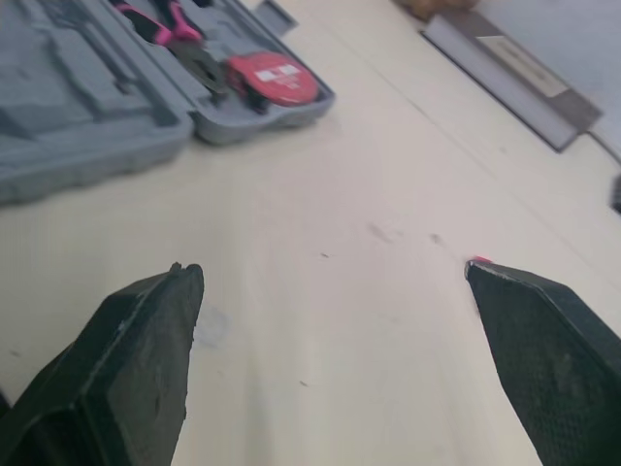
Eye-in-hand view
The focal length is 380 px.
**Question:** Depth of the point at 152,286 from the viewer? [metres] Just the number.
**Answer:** 0.074

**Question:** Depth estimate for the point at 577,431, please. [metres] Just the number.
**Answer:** 0.062

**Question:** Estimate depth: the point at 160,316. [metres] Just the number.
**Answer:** 0.071

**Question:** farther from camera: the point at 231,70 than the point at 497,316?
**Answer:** yep

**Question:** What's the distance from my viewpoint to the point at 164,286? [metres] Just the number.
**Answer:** 0.076

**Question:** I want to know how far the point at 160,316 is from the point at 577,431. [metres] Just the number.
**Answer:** 0.074

